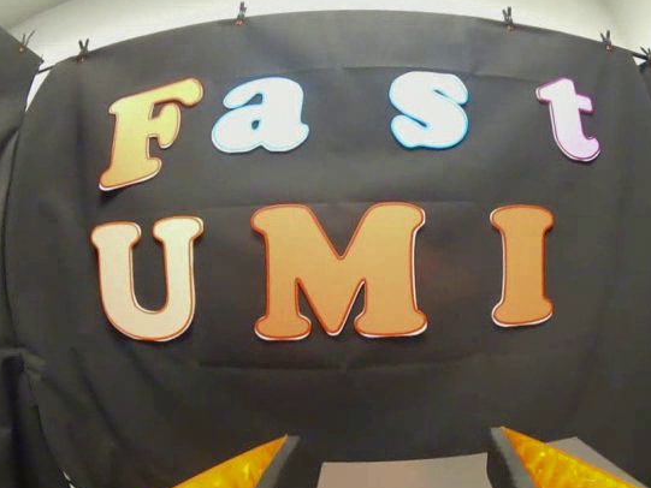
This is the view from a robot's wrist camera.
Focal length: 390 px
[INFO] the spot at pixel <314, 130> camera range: 915mm
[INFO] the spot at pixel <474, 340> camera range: 811mm
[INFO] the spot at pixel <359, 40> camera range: 946mm
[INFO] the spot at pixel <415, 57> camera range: 928mm
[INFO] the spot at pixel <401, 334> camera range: 823mm
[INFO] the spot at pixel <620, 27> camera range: 973mm
